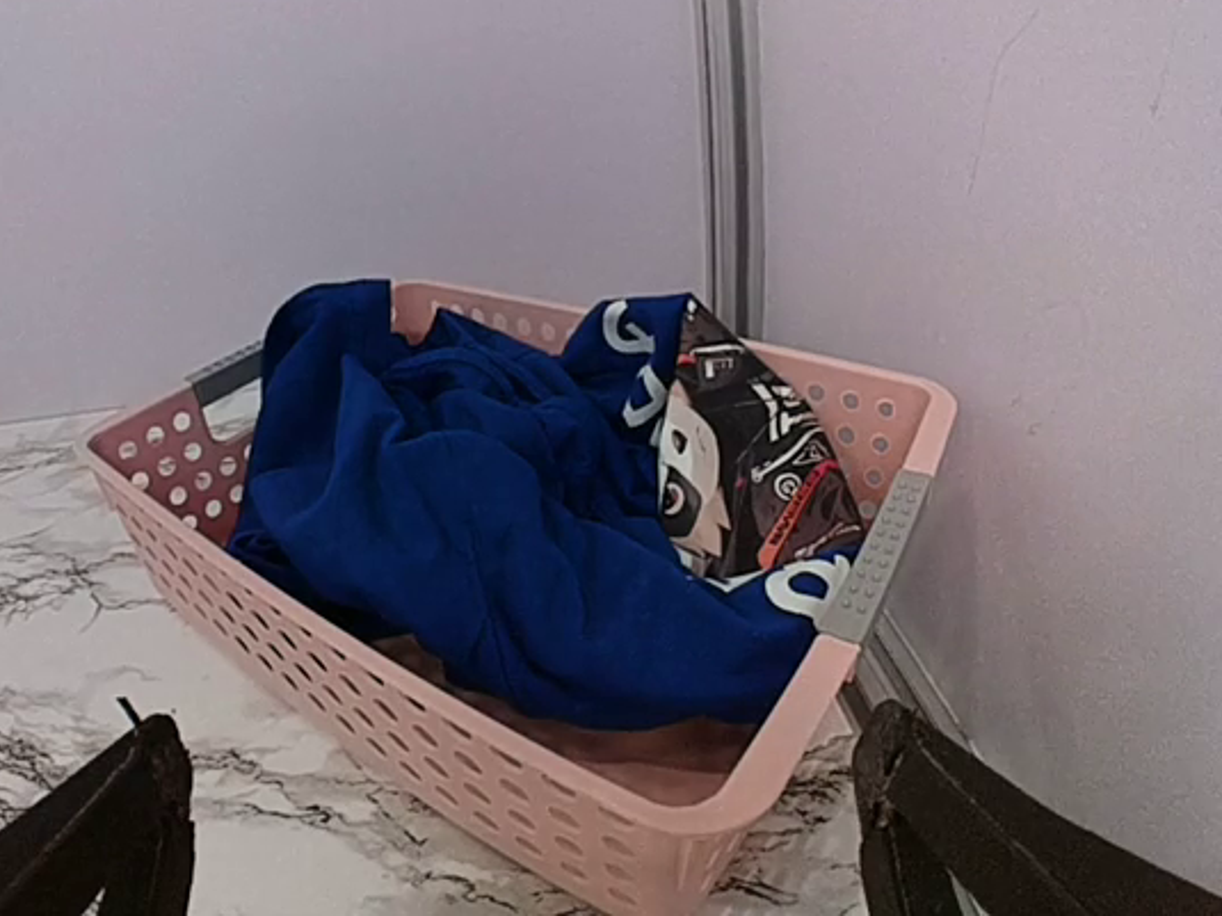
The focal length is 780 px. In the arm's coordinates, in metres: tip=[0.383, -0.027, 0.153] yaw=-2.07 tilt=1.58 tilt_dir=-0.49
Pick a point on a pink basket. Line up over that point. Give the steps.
Pink basket: pixel (624, 834)
Going straight down, the gripper lands: below the picture
Offset right in the picture ≈ 0.015 m
Offset up in the picture ≈ 0.025 m
Picture right, in the arm's axes = (cos(yaw), sin(yaw)) = (cos(-2.07), sin(-2.07)) = (-0.479, -0.878)
Picture up, in the arm's axes = (-sin(yaw), cos(yaw)) = (0.878, -0.479)
Move = offset right × picture right + offset up × picture up = 0.015 × (-0.479, -0.878) + 0.025 × (0.878, -0.479) = (0.015, -0.025) m
New position = tip + move = (0.383, -0.027) + (0.015, -0.025) = (0.398, -0.052) m
Distance to move = √(0.015² + (-0.025)²) = 0.029 m
Already lined up (within 0.02 m)? 0.029 ≥ 0.02, so no
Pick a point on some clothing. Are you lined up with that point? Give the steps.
Clothing: pixel (467, 531)
Going straight down, the gripper lands: below the picture
Offset right in the picture ≈ -0.022 m
Offset up in the picture ≈ 0.132 m
Picture right, in the arm's axes = (cos(yaw), sin(yaw)) = (cos(-2.07), sin(-2.07)) = (-0.479, -0.878)
Picture up, in the arm's axes = (-sin(yaw), cos(yaw)) = (0.878, -0.479)
Move = offset right × picture right + offset up × picture up = -0.022 × (-0.479, -0.878) + 0.132 × (0.878, -0.479) = (0.126, -0.044) m
New position = tip + move = (0.383, -0.027) + (0.126, -0.044) = (0.509, -0.071) m
Distance to move = √(0.126² + (-0.044)²) = 0.133 m
Lined up (within 0.02 m)? 0.133 ≥ 0.02, so no
